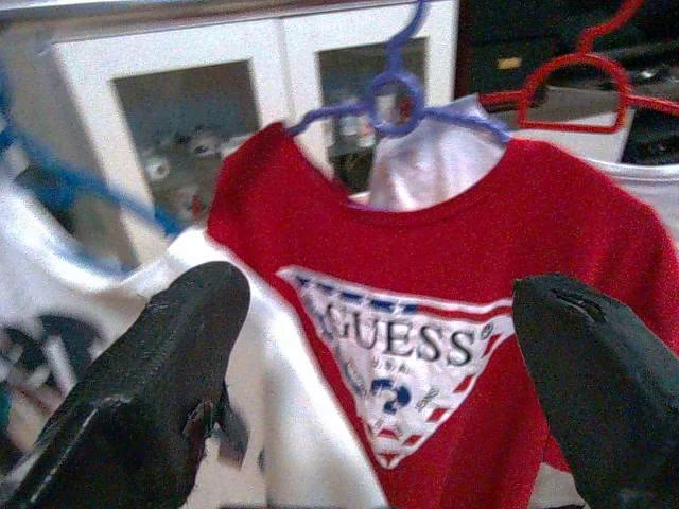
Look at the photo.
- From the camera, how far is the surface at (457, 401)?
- 40.4 centimeters
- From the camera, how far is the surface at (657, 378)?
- 6.4 centimeters
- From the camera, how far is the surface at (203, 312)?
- 7.9 centimeters
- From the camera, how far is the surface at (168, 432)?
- 6.7 centimeters
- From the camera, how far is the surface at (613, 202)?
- 26.2 centimeters
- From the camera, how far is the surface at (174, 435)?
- 6.8 centimeters
